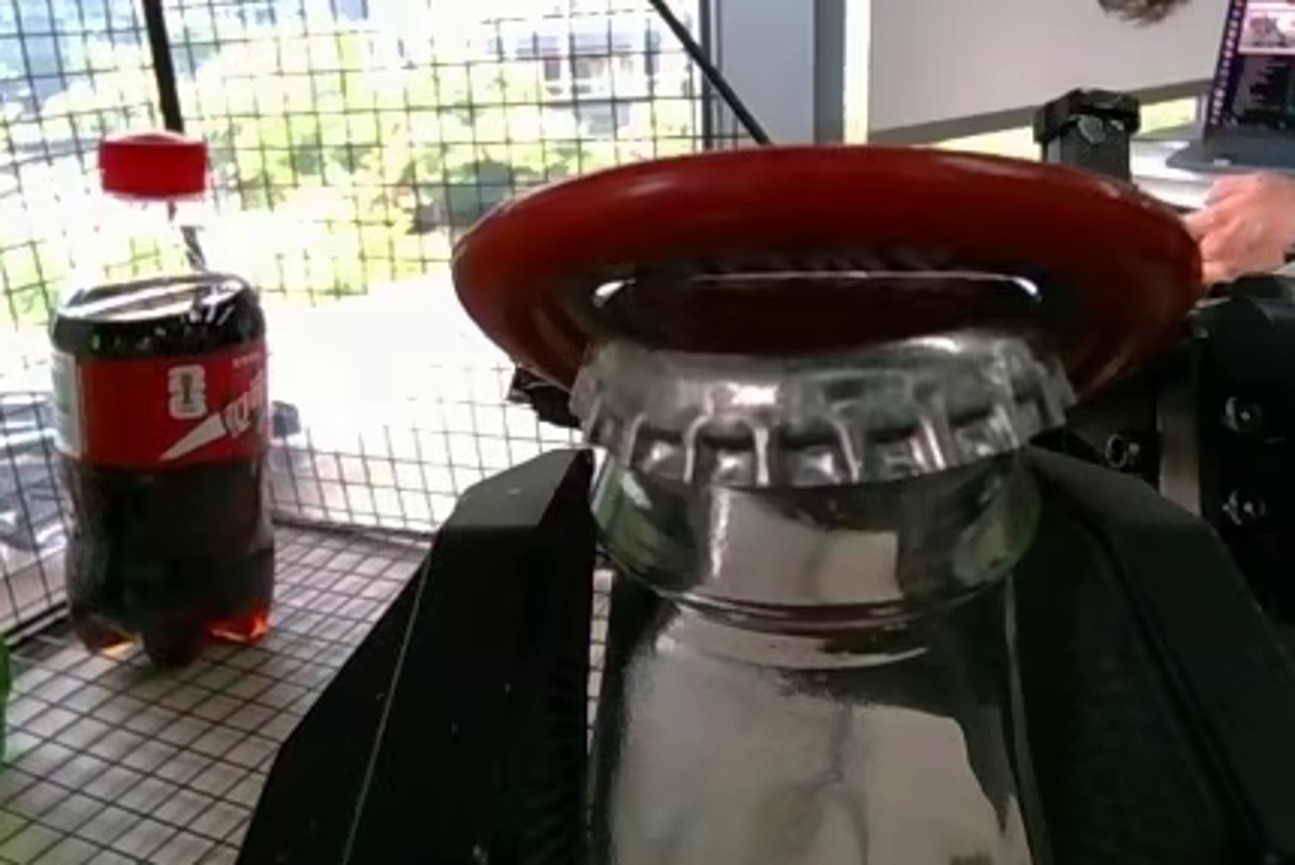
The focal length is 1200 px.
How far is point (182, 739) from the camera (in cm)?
33.1
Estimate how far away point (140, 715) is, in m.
0.343
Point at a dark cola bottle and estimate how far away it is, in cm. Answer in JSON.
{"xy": [158, 336], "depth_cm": 33.8}
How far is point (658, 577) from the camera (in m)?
0.083
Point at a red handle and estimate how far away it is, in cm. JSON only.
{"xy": [1100, 251], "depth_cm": 7.1}
